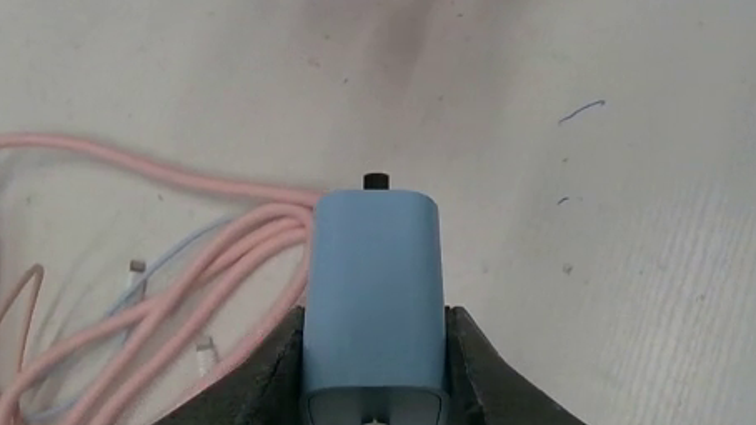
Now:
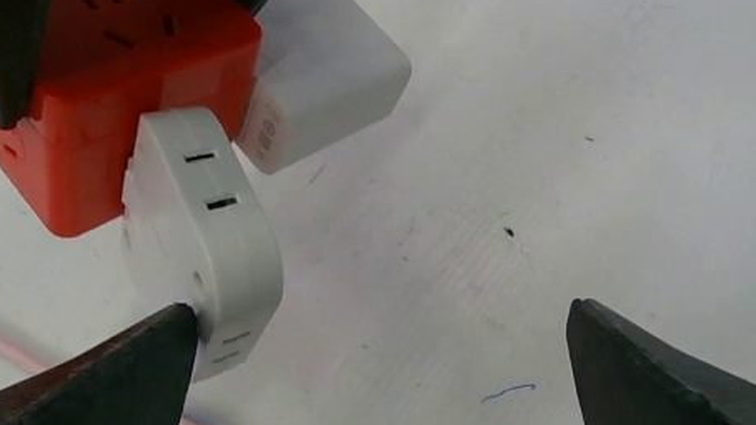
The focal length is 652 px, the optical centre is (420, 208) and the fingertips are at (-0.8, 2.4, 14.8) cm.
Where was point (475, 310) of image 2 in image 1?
[538, 49]
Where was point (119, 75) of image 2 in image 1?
out of view
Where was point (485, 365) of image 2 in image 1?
[556, 94]
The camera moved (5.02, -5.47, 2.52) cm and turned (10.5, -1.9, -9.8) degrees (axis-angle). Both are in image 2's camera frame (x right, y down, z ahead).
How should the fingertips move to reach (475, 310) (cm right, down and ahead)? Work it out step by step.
Same point in image 1: (538, 49)
Lens distortion: small
Without the rotation = (538, 49) rotated by (-10.5, 1.9, 9.8) degrees = (572, 194)
Parallax in y = 194 - 310 = -116 px
Pixels from centre = 194 - 208 = -14 px
Depth = (focal length × move down - pixels from centre × move ahead) / parallax = (652 × (-5.47) - (-14) × 2.52) / (-116) = (-3566.44 - (-35.28)) / (-116) = -3531.16 / (-116) = 30.4 cm
Right of the camera = (x - centre x) × depth / focal length = (475 - 420) × 30.4 / 652 = 2.6 cm
Down from the camera = (y - centre y) × depth / focal length = (310 - 208) × 30.4 / 652 = 4.8 cm
Offset = (right, down, depth) - fingertips = (2.6, 4.8, 30.4) - (-0.8, 2.4, 14.8) = (3.4, 2.4, 15.6) cm
If I closed now, would that point be between the fingertips? no
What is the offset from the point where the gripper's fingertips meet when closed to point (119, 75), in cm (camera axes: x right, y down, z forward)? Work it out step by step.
Same point in image 1: out of view, so can't triangulate
Depth ≈ 14.5 cm
Right of the camera = (x - centre x) × depth / focal length = (119 - 420) × 14.5 / 652 = -6.7 cm
Down from the camera = (y - centre y) × depth / focal length = (75 - 208) × 14.5 / 652 = -3.0 cm
Offset = (right, down, depth) - fingertips = (-6.7, -3.0, 14.5) - (-0.8, 2.4, 14.8) = (-5.9, -5.4, -0.3) cm
If I closed now, would that point be between the fingertips? no
